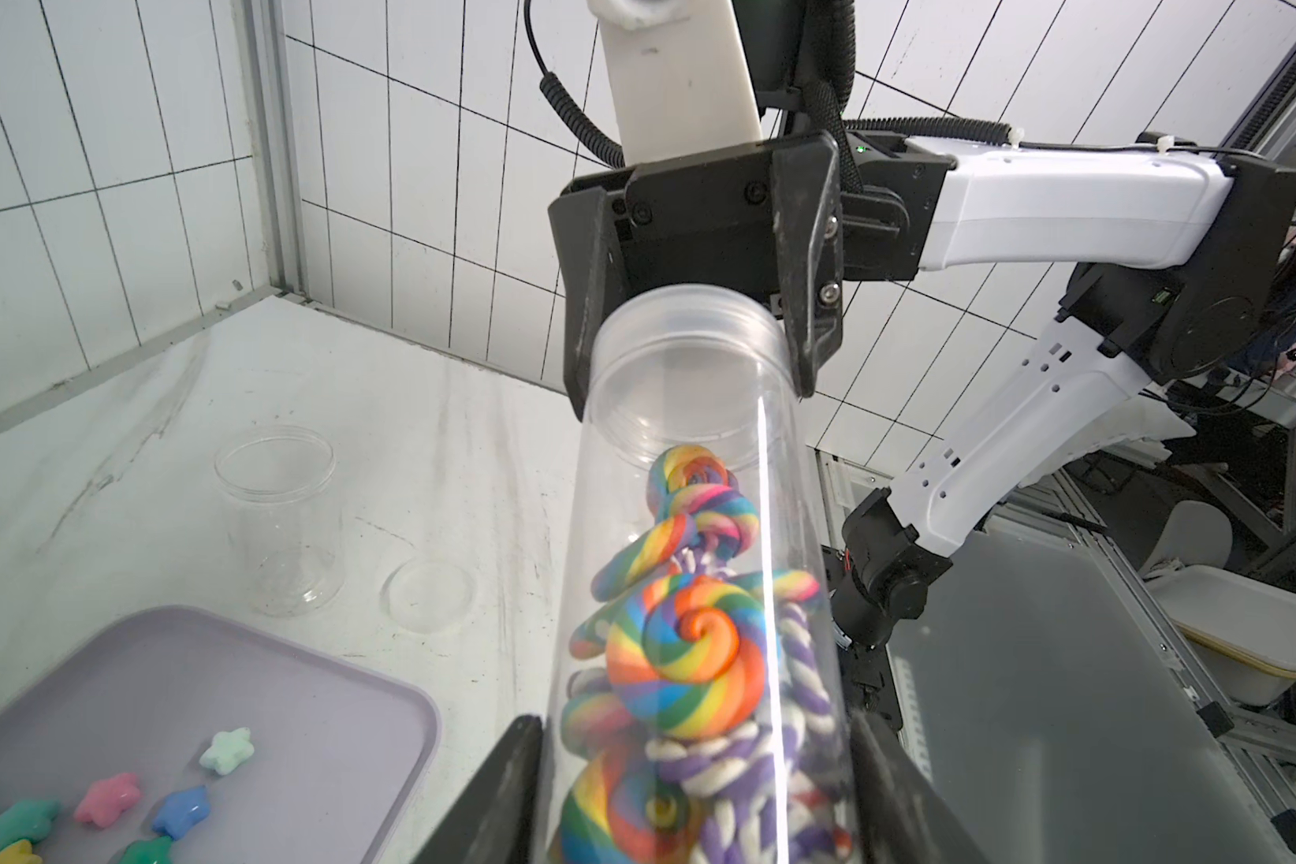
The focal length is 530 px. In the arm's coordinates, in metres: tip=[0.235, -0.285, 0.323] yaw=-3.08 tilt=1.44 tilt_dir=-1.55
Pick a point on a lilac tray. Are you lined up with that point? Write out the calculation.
Lilac tray: pixel (176, 675)
Spot straight below the gripper: (690, 740)
Error right in the picture: about -0.250 m
Error up in the picture: about 0.150 m
Picture right, in the arm's axes = (cos(yaw), sin(yaw)) = (cos(-3.08), sin(-3.08)) = (-0.998, -0.062)
Picture up, in the arm's axes = (-sin(yaw), cos(yaw)) = (0.062, -0.998)
Move = error right * picture right + error up * picture up = -0.250 * (-0.998, -0.062) + 0.150 * (0.062, -0.998) = (0.259, -0.134) m
New position = tip + move = (0.235, -0.285) + (0.259, -0.134) = (0.494, -0.419) m
Length of the move = sqrt(0.259^2 + (-0.134)^2) = 0.292 m
Lined up (within 0.02 m)? 0.292 >= 0.02, so no
